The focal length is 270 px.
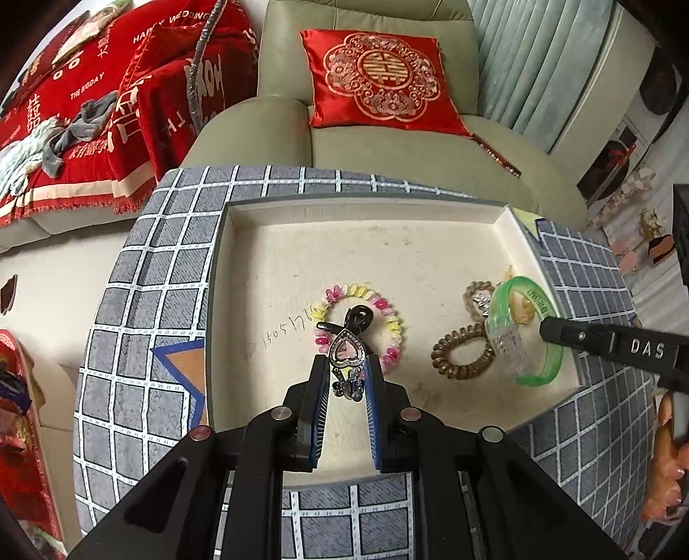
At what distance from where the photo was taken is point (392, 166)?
1.507ft

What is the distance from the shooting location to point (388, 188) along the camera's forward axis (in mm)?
277

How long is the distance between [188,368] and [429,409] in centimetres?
17.9

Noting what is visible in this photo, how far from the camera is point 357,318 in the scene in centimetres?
18.2

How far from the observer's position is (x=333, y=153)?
1.565ft

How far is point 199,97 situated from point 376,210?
2.523 feet

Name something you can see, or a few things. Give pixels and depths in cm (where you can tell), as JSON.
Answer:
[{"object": "heart pendant", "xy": [347, 351]}, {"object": "black clip", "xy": [358, 319], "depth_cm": 18.2}, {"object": "pale green sofa", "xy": [388, 147], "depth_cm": 49.2}, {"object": "red cushion", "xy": [379, 82], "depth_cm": 49.2}]

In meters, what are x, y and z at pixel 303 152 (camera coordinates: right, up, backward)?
(-0.084, 0.269, -0.447)

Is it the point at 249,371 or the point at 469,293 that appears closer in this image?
the point at 249,371

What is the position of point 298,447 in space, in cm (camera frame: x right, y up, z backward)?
(-1.4, -4.3, -6.5)

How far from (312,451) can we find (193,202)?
0.906ft

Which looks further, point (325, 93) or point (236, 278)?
point (325, 93)

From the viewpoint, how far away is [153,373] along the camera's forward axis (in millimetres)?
159

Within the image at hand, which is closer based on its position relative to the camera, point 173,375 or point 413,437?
point 413,437

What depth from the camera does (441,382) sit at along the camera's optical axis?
18.1 cm

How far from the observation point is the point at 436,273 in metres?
0.227

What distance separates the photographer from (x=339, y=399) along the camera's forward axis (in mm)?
168

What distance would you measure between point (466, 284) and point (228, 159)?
383mm
